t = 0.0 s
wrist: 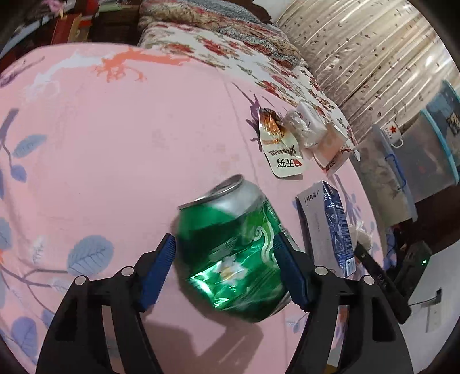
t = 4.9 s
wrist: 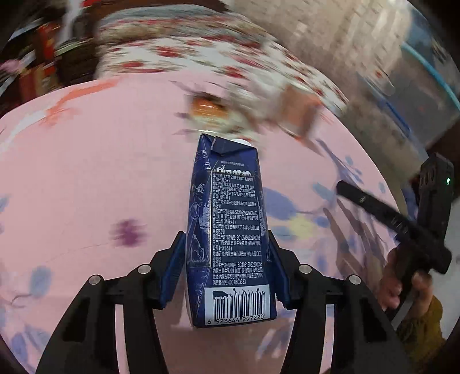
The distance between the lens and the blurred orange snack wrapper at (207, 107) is 22.9cm.
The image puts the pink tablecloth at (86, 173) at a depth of 14.8cm.
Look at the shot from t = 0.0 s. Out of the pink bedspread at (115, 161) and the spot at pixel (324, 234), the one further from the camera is the spot at pixel (324, 234).
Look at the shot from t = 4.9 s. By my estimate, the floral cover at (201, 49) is 73.0cm from the camera.
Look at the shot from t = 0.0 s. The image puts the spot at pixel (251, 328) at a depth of 12.9cm.
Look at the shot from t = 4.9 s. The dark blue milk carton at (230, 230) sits 9.4cm from the camera.
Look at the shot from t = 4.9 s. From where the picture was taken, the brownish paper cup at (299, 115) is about 26.3cm away.
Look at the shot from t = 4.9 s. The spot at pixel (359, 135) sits 54.7cm from the camera.
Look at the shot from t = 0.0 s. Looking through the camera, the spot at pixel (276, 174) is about 23.9cm away.
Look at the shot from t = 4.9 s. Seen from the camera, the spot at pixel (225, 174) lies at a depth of 11.3cm.
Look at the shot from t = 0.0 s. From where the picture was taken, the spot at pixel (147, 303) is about 6.3cm away.
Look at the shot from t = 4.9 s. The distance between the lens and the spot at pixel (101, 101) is 21.8cm.
